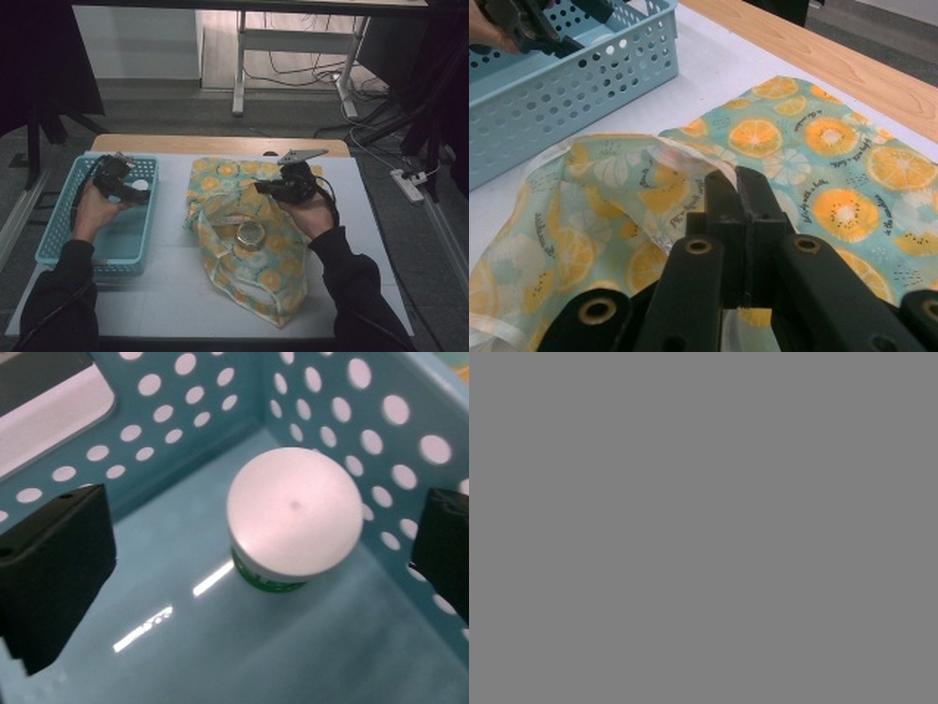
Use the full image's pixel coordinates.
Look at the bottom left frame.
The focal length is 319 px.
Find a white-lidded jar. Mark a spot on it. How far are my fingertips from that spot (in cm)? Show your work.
Where the fingertips would meet: pixel (257, 514), depth ≈ 10.8 cm
White-lidded jar: pixel (294, 514), depth ≈ 9.3 cm
Forward = object depth - fingertip depth = 9.3 - 10.8 = -1.5 cm
Right of the fingertips ≈ 1.0 cm
Down from the fingertips ≈ 0.1 cm
Straight-line distance = √(forward² + right² + down²) = √((-1.5)² + 1.0² + 0.1²) = 1.8 cm
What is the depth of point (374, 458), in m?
0.106
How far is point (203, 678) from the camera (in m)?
0.133
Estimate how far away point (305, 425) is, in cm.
13.1
